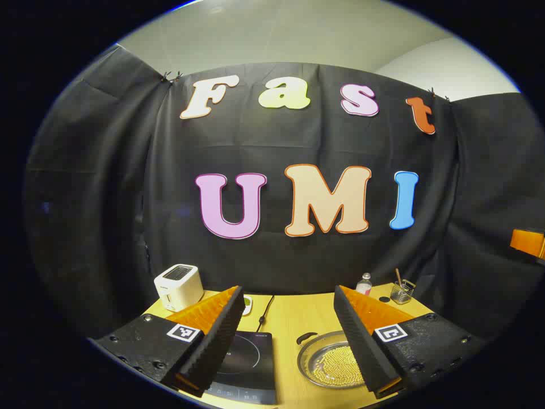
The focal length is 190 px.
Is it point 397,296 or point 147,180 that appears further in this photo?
point 147,180

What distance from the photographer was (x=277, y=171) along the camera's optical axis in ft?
2.218

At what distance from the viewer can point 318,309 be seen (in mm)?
574

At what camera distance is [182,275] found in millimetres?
582

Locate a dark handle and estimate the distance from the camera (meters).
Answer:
[306,336], 0.417 meters

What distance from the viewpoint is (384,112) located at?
24.95 inches

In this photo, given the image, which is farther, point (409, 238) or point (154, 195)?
point (154, 195)

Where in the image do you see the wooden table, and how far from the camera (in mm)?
(297, 314), 553 mm

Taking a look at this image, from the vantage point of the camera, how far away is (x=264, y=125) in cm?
67.9

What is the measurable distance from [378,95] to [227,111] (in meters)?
0.735

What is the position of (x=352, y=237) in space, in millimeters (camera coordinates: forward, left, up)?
(668, -321, -152)

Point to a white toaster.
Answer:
[179, 286]

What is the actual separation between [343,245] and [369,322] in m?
0.652

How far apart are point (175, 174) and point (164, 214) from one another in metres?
0.208

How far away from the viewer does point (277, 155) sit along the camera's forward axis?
67.5 centimetres

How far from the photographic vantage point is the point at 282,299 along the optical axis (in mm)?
669

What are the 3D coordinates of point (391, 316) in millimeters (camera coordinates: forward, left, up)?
(72, -71, -78)

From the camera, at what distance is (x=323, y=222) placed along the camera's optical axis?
2.166 feet

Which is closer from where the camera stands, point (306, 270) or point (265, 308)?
point (265, 308)

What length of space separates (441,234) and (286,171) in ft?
2.626

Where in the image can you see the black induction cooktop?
[247, 363]

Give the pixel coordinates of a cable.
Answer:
(262, 317)

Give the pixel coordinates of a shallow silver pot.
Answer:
[331, 363]
